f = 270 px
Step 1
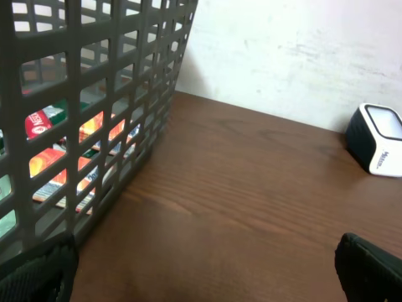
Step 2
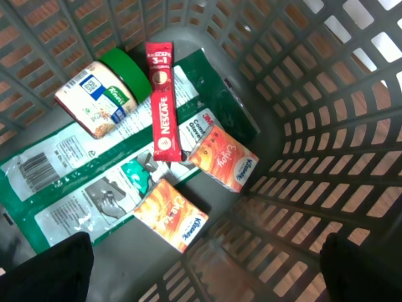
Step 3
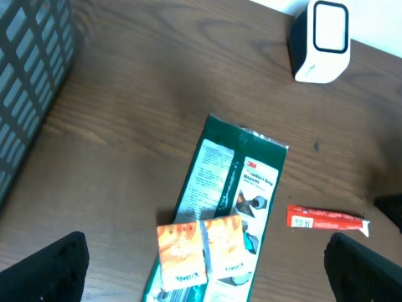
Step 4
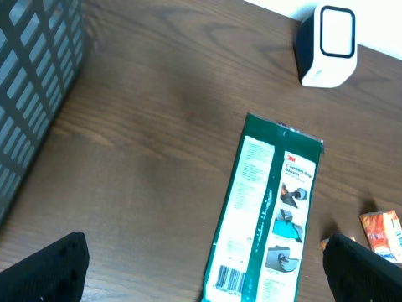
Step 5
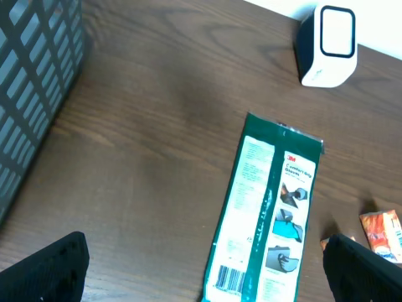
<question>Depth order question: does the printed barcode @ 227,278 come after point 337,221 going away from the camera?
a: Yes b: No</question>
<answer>b: No</answer>
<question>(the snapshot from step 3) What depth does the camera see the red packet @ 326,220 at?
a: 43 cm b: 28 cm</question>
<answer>a: 43 cm</answer>
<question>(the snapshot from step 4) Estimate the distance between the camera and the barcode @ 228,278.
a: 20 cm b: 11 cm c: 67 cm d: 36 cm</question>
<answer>d: 36 cm</answer>
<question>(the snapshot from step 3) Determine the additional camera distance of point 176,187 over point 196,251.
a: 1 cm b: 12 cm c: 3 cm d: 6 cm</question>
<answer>d: 6 cm</answer>
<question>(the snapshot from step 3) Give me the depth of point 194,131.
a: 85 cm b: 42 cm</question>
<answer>b: 42 cm</answer>
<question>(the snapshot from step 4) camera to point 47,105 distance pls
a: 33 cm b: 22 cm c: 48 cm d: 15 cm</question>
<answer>a: 33 cm</answer>
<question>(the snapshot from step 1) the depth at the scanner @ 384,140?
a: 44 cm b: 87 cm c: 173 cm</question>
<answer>a: 44 cm</answer>
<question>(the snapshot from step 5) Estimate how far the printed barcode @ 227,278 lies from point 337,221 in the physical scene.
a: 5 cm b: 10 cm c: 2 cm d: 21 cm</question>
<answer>d: 21 cm</answer>
